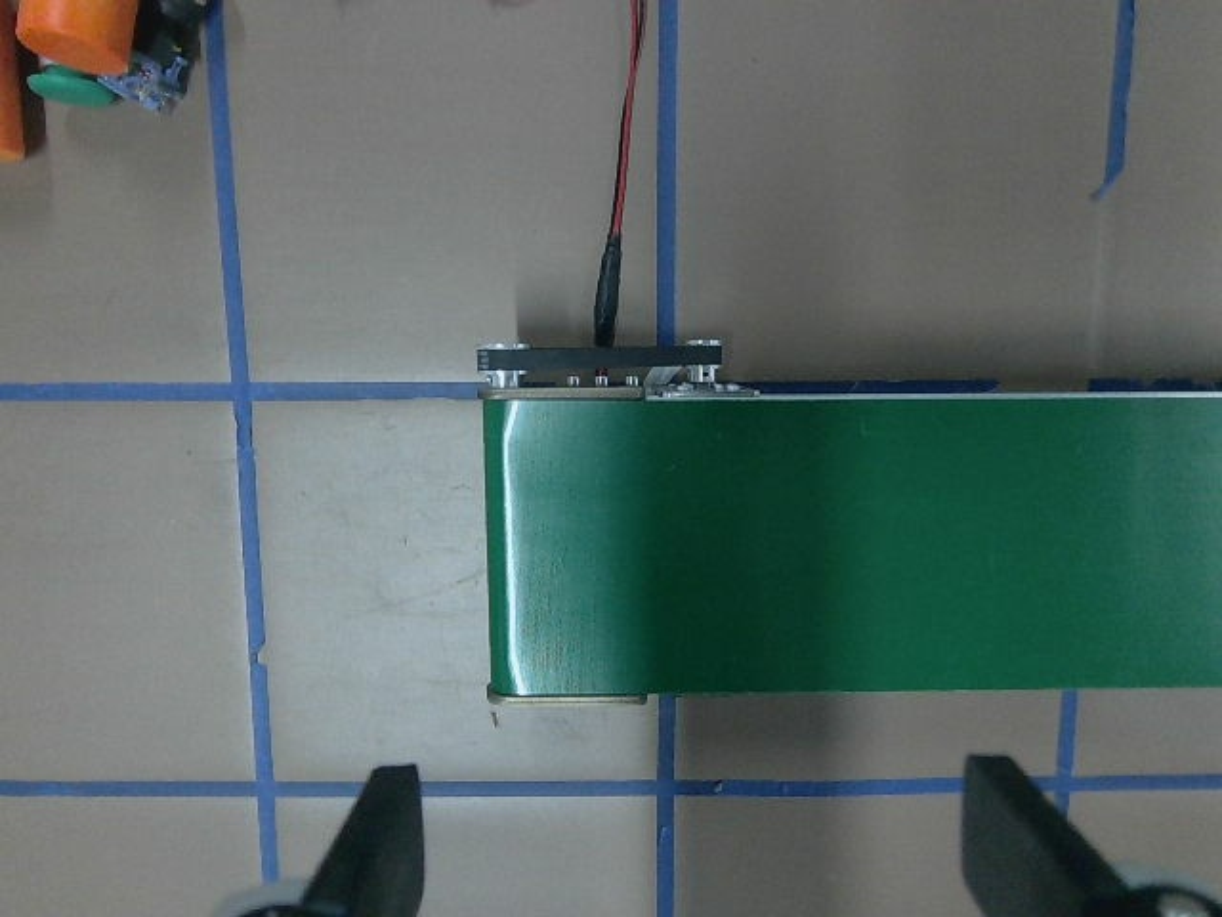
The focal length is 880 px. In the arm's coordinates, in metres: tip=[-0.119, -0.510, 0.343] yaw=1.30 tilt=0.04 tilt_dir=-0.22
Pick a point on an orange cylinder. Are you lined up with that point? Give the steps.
Orange cylinder: pixel (83, 37)
Where the gripper would land: (640, 496)
Error right in the image ≈ -0.259 m
Error up in the image ≈ 0.221 m
Image right, in the arm's axes = (cos(yaw), sin(yaw)) = (cos(1.30), sin(1.30)) = (0.267, 0.964)
Image up, in the arm's axes = (-sin(yaw), cos(yaw)) = (-0.964, 0.267)
Move = error right × image right + error up × image up = -0.259 × (0.267, 0.964) + 0.221 × (-0.964, 0.267) = (-0.282, -0.191) m
New position = tip + move = (-0.119, -0.510) + (-0.282, -0.191) = (-0.401, -0.701) m
Length of the move = √((-0.282)² + (-0.191)²) = 0.341 m
Lined up (within 0.02 m)? 0.341 ≥ 0.02, so no
